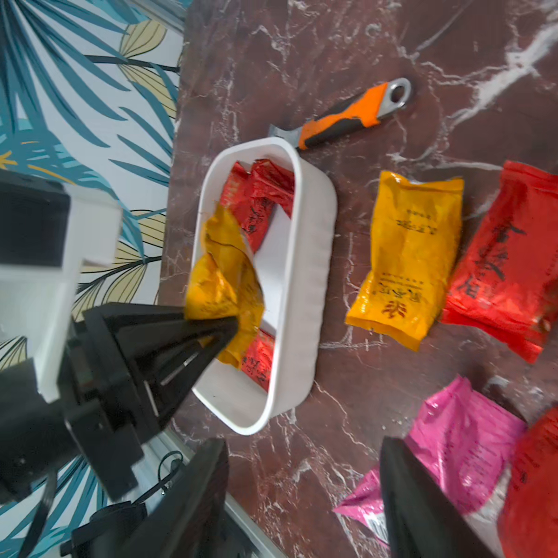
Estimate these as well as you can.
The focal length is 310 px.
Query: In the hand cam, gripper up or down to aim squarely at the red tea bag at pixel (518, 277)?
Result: To face the red tea bag at pixel (518, 277) head-on, the arm should shift in its camera frame up.
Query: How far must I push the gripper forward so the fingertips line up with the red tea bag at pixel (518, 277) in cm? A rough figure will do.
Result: The fingertips would draw even with the red tea bag at pixel (518, 277) after a forward move of 9 cm.
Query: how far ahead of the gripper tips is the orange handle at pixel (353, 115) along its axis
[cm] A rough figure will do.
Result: Along where the gripper points, the separation between its tips and the orange handle at pixel (353, 115) is 24 cm.
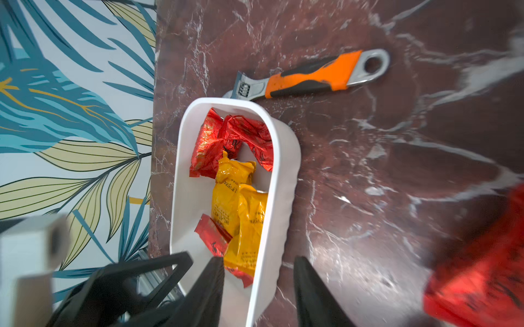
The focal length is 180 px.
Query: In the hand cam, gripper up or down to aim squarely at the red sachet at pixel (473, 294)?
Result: To face the red sachet at pixel (473, 294) head-on, the arm should shift in its camera frame down.
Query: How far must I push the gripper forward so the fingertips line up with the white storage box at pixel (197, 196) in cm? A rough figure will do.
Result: The fingertips would draw even with the white storage box at pixel (197, 196) after a forward move of 16 cm.
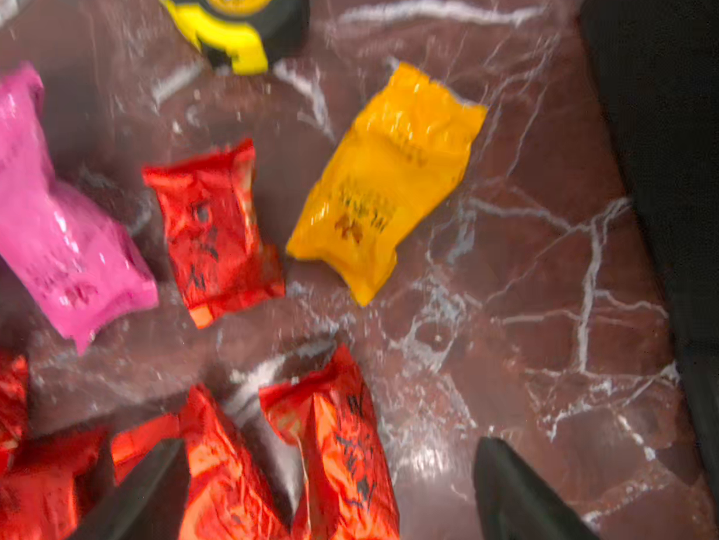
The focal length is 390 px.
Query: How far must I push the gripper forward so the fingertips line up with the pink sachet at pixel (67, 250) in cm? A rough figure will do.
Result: The fingertips would draw even with the pink sachet at pixel (67, 250) after a forward move of 10 cm.
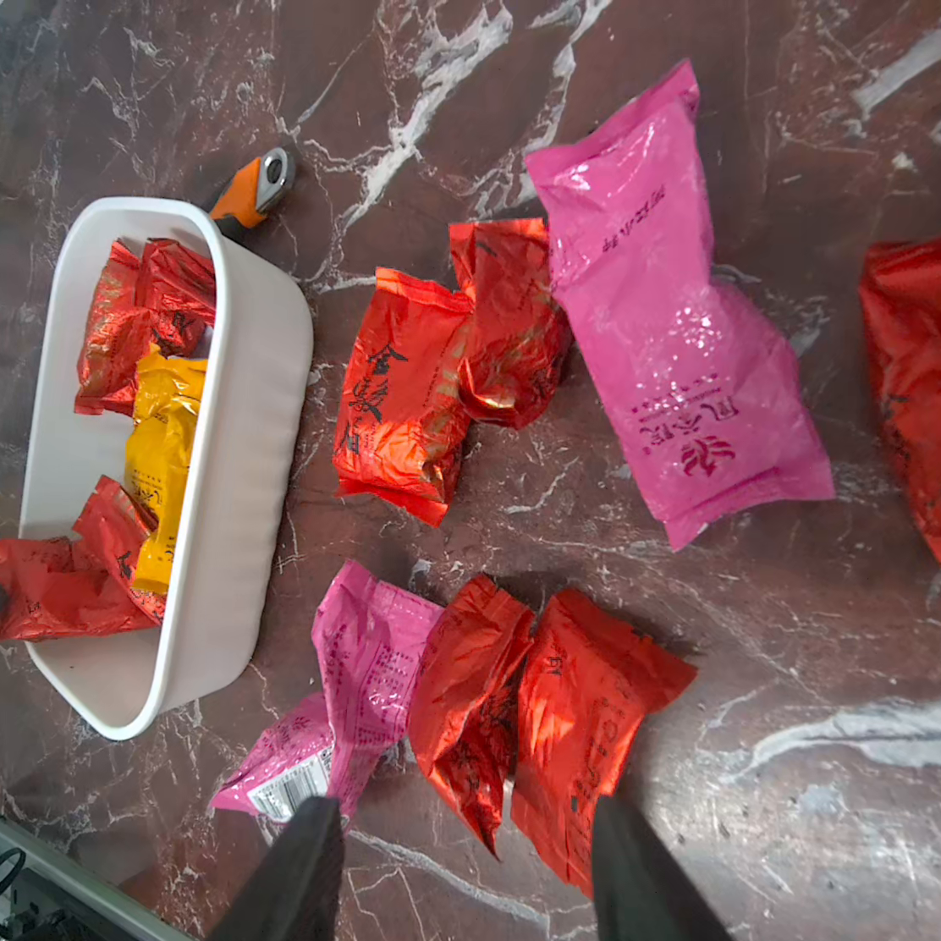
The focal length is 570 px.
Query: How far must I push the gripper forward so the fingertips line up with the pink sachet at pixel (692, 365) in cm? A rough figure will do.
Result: The fingertips would draw even with the pink sachet at pixel (692, 365) after a forward move of 10 cm.
